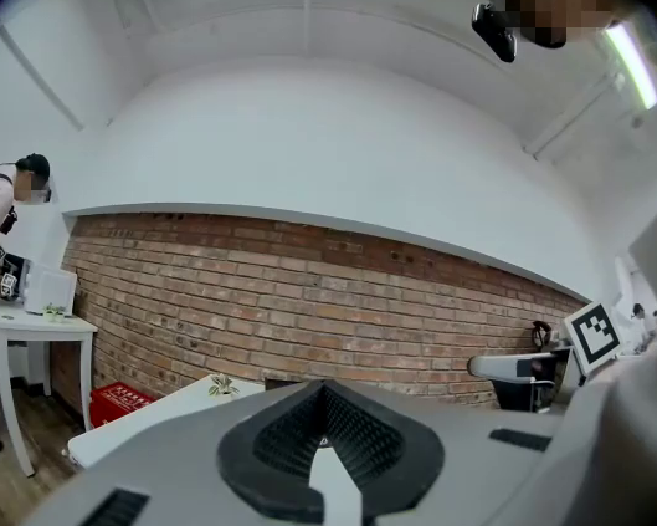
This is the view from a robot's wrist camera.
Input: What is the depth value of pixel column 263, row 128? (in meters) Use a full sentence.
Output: The distance between the lens and pixel column 263, row 128 is 0.833 meters.
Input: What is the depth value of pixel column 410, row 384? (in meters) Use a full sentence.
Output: The distance between the lens and pixel column 410, row 384 is 0.678 meters.
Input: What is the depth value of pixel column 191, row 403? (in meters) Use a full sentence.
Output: The distance between the lens and pixel column 191, row 403 is 0.357 meters.
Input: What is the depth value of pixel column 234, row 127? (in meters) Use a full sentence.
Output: The distance between the lens and pixel column 234, row 127 is 0.829 meters.
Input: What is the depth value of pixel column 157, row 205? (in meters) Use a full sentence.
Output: The distance between the lens and pixel column 157, row 205 is 0.696 meters.
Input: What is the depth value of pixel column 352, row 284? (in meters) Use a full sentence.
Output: The distance between the lens and pixel column 352, row 284 is 0.787 meters.
